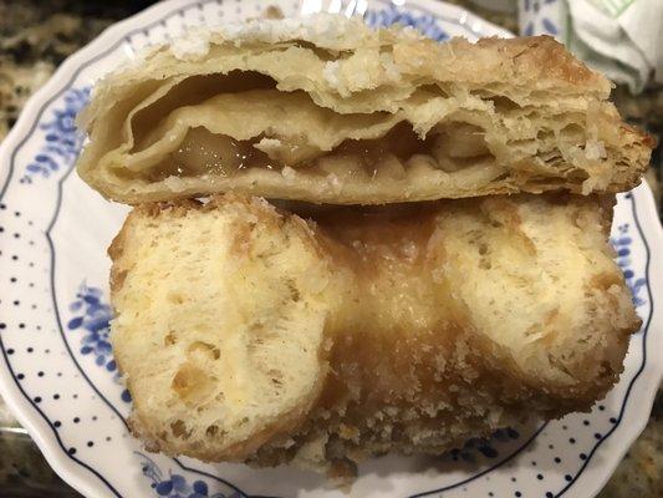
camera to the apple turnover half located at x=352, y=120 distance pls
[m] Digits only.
0.213
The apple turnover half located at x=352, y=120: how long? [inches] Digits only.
4.3
